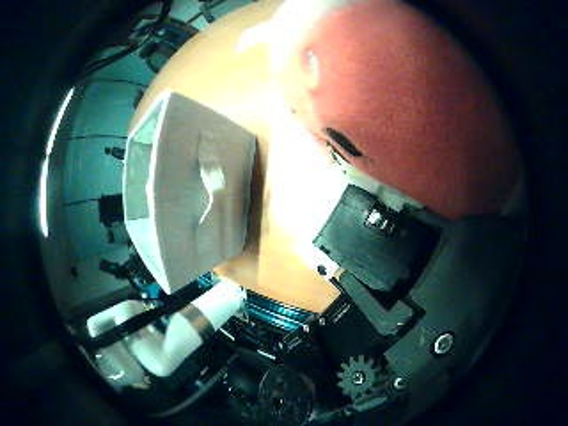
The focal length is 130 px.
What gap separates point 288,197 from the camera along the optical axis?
0.213 m

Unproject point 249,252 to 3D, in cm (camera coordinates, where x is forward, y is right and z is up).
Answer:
(25.8, -6.7, -8.8)

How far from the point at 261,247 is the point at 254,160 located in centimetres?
16.1

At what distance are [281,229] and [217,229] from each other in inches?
4.04

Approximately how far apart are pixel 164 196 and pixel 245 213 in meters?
0.147

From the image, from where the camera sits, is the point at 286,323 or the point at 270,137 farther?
the point at 286,323

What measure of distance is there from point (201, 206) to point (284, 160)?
0.141m

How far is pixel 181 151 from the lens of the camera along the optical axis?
10.8cm

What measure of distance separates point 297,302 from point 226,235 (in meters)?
0.191

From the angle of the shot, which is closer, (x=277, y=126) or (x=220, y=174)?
(x=220, y=174)

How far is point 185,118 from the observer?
9.8 cm

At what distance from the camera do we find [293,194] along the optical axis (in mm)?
209

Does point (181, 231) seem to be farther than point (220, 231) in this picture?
No

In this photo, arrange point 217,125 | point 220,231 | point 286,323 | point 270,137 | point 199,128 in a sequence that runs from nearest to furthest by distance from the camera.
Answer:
point 199,128, point 217,125, point 220,231, point 270,137, point 286,323

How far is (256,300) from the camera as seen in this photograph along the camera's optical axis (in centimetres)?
32.0

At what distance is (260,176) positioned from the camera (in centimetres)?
22.8

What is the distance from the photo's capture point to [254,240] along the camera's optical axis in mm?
249

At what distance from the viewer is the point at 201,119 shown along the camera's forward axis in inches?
4.57

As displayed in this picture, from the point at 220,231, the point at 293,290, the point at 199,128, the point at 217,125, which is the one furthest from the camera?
the point at 293,290

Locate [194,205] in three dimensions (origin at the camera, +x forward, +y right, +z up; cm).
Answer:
(13.7, -10.2, 0.5)

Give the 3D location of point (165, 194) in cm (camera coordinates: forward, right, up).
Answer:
(10.2, -11.2, 1.5)

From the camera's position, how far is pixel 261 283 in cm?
25.8

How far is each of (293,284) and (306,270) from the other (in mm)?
43
